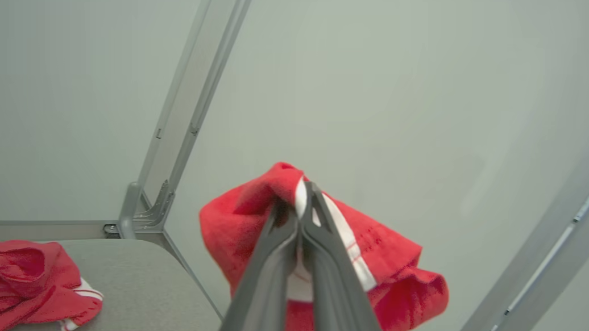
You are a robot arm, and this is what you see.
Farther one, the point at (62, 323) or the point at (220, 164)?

The point at (220, 164).

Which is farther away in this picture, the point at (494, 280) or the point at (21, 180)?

The point at (21, 180).

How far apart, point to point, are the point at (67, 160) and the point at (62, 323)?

23.8 inches.

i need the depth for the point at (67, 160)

29.8 inches.

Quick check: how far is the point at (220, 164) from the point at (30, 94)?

19.1 inches.

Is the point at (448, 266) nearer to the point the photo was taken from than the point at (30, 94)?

Yes.

